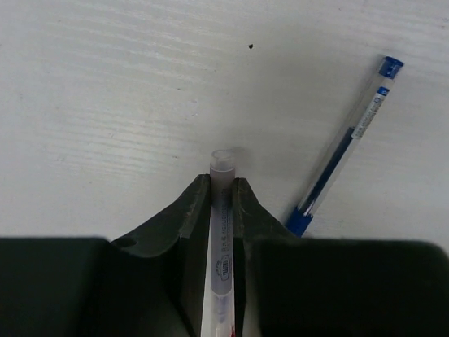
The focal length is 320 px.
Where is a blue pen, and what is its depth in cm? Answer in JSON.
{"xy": [343, 145], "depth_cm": 15.0}
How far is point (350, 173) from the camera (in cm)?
15.7
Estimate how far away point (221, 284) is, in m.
0.17
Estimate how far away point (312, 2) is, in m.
0.13
